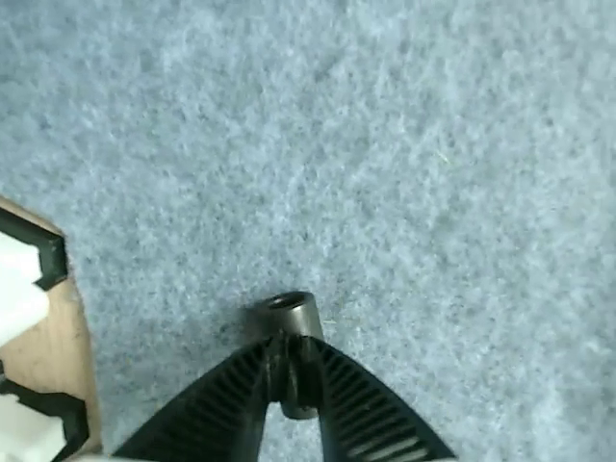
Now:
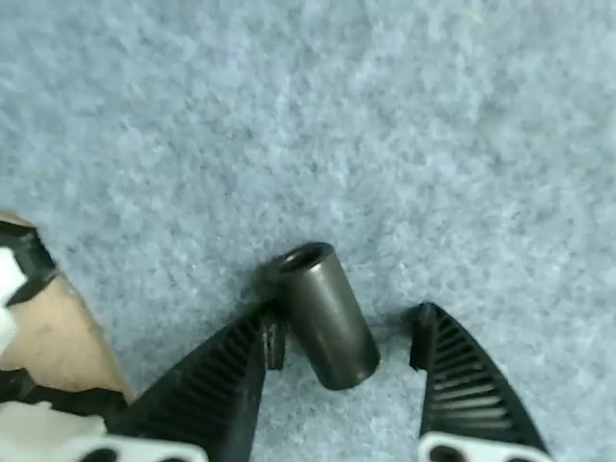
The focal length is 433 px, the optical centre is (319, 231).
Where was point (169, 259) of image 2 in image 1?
[169, 286]
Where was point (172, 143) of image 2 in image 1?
[200, 195]
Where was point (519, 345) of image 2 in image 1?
[446, 418]
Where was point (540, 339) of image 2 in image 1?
[460, 416]
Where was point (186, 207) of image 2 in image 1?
[195, 246]
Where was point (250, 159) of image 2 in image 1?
[258, 219]
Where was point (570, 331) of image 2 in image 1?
[484, 413]
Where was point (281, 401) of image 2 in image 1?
hidden
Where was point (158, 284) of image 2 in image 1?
[153, 306]
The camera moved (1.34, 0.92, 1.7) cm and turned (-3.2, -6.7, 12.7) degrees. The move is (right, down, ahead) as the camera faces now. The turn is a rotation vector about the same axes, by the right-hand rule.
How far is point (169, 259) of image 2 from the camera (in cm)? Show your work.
In image 1: (169, 286)
Lens distortion: small
Without the rotation = (169, 286) rotated by (3.2, 6.7, -12.7) degrees = (237, 285)
Parallax in x = 237 - 169 = 68 px
Pixels from centre = 237 - 319 = -82 px
Depth = (focal length * move right - pixels from centre * move ahead) / parallax = (433 * 1.34 - (-82) * 1.7) / 68 = (580.22 - (-139.4)) / 68 = 719.62 / 68 = 10.6 cm
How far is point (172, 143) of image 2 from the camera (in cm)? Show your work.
In image 1: (200, 195)
Lens distortion: small
Without the rotation = (200, 195) rotated by (3.2, 6.7, -12.7) degrees = (245, 193)
Parallax in x = 245 - 172 = 73 px
Pixels from centre = 245 - 319 = -74 px
Depth = (focal length * move right - pixels from centre * move ahead) / parallax = (433 * 1.34 - (-74) * 1.7) / 73 = (580.22 - (-125.8)) / 73 = 706.02 / 73 = 9.7 cm
